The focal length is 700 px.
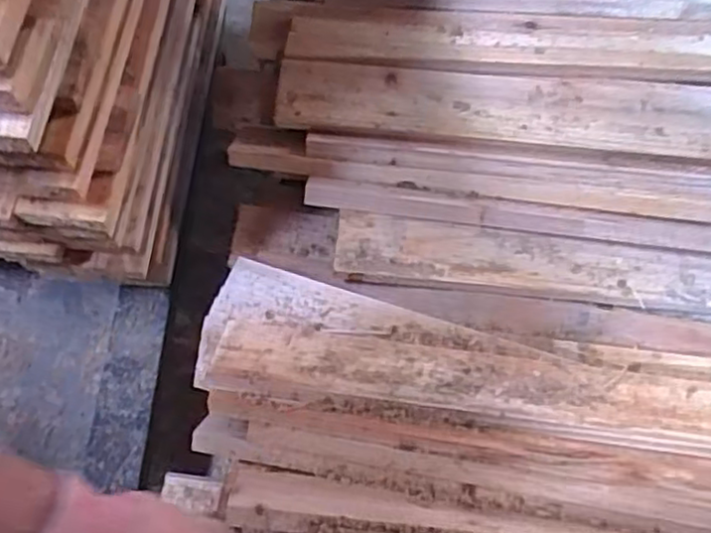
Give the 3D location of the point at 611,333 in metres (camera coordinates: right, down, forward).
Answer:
(0.258, 0.068, 0.708)

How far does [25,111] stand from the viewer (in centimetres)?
43.9

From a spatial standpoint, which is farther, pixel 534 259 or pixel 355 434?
pixel 534 259

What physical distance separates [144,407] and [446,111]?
45.7cm

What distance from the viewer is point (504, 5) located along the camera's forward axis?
2.593ft

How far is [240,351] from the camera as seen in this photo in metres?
0.635

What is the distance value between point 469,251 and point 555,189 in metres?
0.109

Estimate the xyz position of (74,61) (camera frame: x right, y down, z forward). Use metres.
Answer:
(-0.202, -0.148, 0.500)

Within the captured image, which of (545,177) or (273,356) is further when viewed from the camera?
(545,177)

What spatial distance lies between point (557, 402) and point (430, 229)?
212 millimetres

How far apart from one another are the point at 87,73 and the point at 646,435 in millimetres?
532

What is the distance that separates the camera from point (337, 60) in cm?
73.8

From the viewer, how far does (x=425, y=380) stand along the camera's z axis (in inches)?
24.26

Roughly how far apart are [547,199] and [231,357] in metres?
0.352

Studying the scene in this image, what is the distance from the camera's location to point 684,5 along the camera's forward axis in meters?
0.789

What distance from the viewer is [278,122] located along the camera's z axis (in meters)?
0.739

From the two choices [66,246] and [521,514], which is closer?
[521,514]

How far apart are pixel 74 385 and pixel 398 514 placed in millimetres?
511

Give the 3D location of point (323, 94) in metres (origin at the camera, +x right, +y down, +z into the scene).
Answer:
(-0.034, -0.179, 0.728)

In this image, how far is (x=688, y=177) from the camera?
0.712 metres

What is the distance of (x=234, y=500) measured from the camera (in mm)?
556
